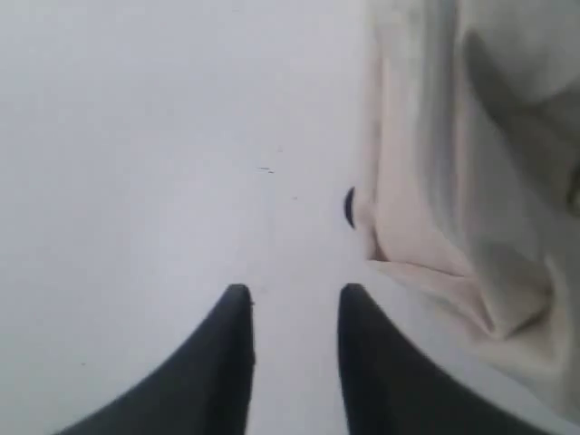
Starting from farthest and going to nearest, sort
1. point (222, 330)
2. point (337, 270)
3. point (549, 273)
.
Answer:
point (337, 270)
point (549, 273)
point (222, 330)

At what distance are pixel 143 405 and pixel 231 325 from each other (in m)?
0.03

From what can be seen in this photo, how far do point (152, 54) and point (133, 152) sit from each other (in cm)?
7.4

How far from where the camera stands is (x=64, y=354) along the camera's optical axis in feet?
1.01

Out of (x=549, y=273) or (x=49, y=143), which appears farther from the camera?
(x=49, y=143)

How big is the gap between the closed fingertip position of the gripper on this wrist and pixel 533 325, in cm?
13.1

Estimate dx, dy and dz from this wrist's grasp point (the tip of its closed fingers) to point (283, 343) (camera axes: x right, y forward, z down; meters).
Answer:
(-0.005, 0.172, 0.063)

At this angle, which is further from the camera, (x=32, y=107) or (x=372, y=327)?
(x=32, y=107)

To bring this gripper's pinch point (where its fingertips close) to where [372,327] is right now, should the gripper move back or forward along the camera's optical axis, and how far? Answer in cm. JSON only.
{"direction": "back", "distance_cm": 2.8}

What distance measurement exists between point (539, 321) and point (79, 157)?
0.993 ft

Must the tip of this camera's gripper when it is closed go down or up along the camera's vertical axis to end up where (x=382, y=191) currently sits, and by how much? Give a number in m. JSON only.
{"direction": "up", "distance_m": 0.035}

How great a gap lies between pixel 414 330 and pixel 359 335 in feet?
0.70

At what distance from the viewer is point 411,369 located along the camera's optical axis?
0.253 ft

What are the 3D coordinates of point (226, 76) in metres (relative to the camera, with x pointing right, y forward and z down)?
(-0.045, 0.321, -0.087)

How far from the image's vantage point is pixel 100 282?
0.31 m

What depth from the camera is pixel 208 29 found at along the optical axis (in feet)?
1.07

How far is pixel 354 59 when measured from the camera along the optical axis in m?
0.31

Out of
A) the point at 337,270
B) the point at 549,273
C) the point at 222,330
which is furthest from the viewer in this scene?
the point at 337,270

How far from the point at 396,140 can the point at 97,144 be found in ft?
0.69

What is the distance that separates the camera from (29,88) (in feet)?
1.11

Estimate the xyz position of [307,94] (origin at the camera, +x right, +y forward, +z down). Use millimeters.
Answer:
(13, 312, -72)

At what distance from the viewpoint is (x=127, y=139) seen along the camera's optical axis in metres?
0.32

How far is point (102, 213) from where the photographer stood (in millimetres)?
318

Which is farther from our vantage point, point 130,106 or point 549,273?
point 130,106

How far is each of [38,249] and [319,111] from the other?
22.1cm

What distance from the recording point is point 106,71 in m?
0.33

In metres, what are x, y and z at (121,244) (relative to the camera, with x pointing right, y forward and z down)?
(-0.117, 0.314, 0.033)
